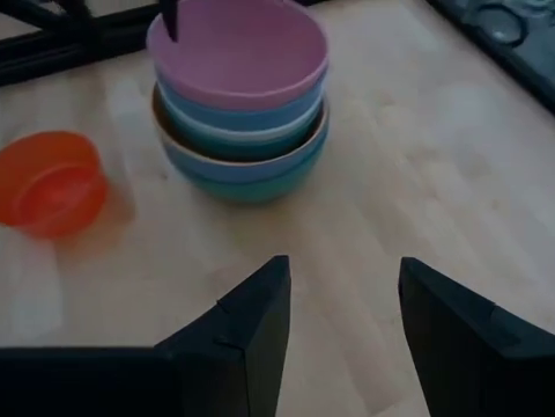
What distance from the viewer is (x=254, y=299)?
0.257ft

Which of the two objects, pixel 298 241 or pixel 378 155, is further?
pixel 378 155

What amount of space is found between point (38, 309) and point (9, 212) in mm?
113

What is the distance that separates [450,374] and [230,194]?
0.30 meters

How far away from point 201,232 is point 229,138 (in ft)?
0.40

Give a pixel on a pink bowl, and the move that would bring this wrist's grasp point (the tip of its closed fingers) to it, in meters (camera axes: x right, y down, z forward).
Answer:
(239,49), offset (-0.054, -0.169, 0.252)

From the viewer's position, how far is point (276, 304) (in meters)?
0.08

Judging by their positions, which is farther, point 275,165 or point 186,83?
point 275,165

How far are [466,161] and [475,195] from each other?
47 millimetres

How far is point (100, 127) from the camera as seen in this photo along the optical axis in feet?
1.60

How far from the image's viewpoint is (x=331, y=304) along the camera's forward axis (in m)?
0.35

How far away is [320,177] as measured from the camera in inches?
16.80

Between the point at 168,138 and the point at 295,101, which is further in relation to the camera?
the point at 168,138

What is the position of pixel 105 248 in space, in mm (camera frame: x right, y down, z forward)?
(-175, 41, 396)

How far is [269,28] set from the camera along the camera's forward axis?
1.167 feet

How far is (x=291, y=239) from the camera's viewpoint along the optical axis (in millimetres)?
388

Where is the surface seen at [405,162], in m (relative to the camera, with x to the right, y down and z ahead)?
(0.150, -0.053, 0.431)

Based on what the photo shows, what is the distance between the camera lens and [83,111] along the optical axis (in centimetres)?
50.5
